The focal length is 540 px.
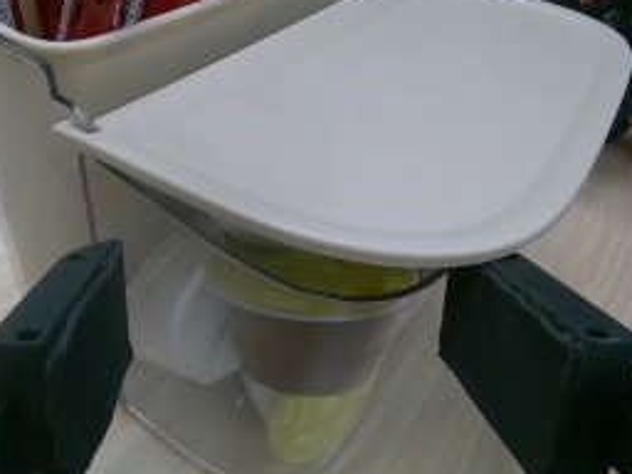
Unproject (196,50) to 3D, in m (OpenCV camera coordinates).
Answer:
(-0.031, -0.048, 0.134)

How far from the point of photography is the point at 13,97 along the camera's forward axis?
4.40 inches

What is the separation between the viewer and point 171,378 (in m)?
0.198

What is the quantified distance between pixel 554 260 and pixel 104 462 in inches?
9.70

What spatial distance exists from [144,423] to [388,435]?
9.3 cm

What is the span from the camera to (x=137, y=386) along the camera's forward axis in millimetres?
188

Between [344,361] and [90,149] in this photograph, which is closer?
[90,149]

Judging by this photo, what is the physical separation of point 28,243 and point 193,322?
59 millimetres

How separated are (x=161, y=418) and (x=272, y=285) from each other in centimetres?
10.1

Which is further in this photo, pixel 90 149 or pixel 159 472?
pixel 159 472

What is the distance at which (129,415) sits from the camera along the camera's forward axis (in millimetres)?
191

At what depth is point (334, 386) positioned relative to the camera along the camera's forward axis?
0.438 ft

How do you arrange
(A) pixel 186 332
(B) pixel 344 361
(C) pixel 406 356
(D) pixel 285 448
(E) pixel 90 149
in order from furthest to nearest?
(C) pixel 406 356, (D) pixel 285 448, (A) pixel 186 332, (B) pixel 344 361, (E) pixel 90 149

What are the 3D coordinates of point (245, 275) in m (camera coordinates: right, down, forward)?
(-0.016, 0.009, 0.120)

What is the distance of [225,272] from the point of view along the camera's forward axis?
124 millimetres

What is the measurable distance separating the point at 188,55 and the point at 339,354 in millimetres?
82

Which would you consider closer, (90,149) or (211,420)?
(90,149)

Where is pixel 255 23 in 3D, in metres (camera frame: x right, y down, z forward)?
(-0.018, -0.061, 0.153)

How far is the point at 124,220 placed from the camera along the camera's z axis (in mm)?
140

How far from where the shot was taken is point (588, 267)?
30.8 centimetres

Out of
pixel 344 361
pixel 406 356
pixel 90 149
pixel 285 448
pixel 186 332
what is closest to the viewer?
pixel 90 149

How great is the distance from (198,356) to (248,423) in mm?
52

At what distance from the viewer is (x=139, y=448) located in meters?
0.183
